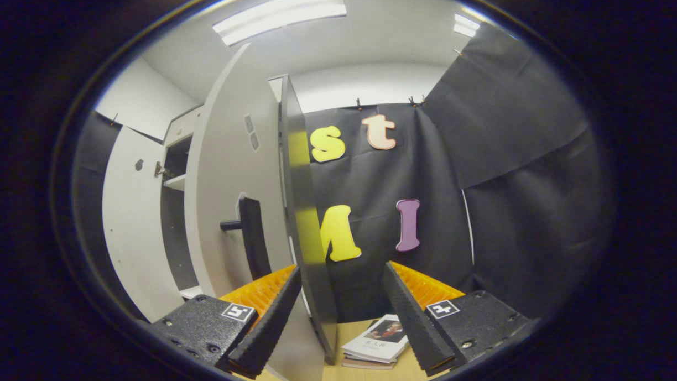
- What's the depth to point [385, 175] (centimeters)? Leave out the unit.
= 87.0
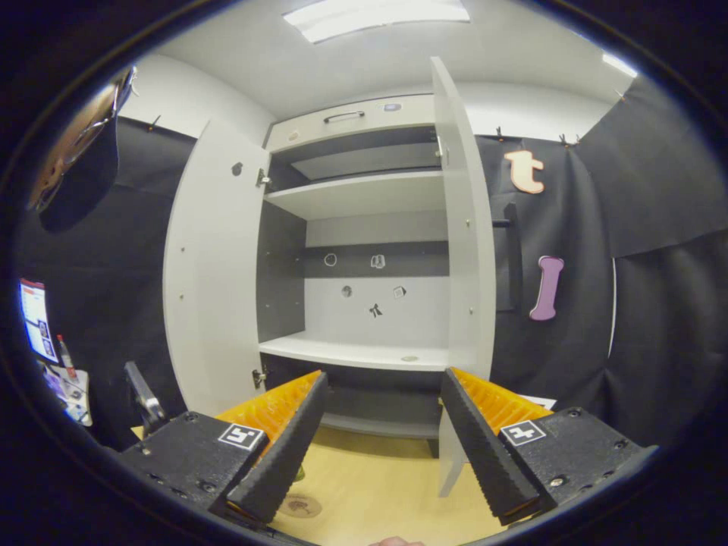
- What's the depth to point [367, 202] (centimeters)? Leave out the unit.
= 65.5
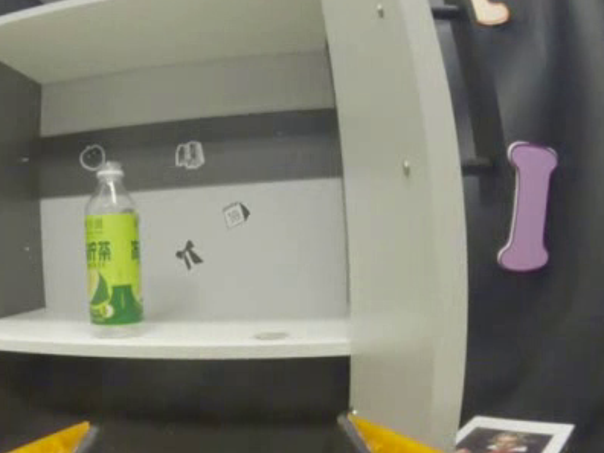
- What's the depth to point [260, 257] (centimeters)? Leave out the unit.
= 72.4
